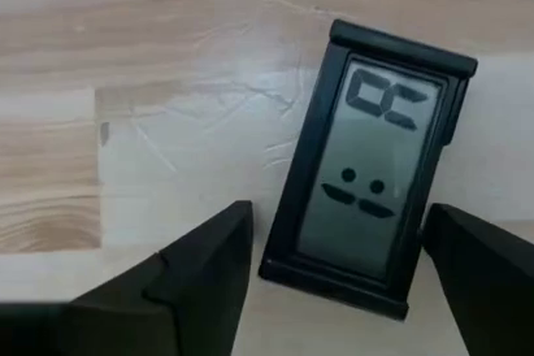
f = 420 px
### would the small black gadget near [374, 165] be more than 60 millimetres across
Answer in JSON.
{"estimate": false}

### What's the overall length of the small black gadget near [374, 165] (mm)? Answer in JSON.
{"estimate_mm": 63}

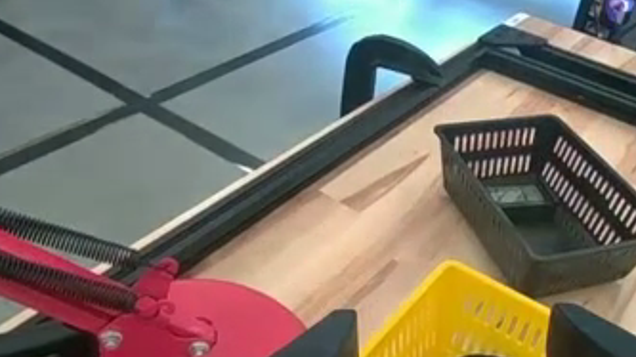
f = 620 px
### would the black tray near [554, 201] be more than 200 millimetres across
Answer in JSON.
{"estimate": false}

